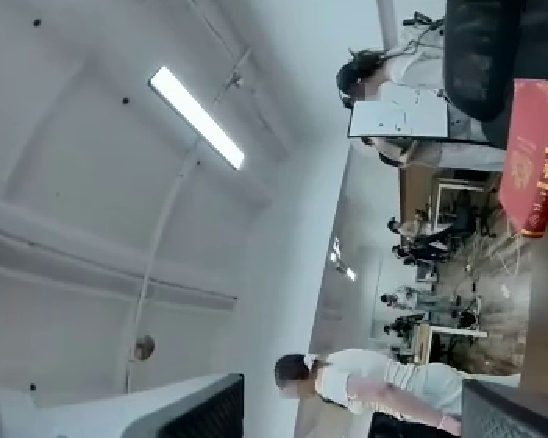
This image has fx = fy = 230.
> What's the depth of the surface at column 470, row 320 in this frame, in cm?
About 218.7 centimeters.
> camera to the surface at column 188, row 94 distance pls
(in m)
About 1.969 meters.
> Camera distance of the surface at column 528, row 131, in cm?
About 26.2 centimeters.
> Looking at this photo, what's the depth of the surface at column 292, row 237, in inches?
About 131.9 inches.
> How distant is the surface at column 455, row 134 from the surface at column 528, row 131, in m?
About 1.742 meters.
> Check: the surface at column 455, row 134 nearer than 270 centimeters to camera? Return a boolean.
True
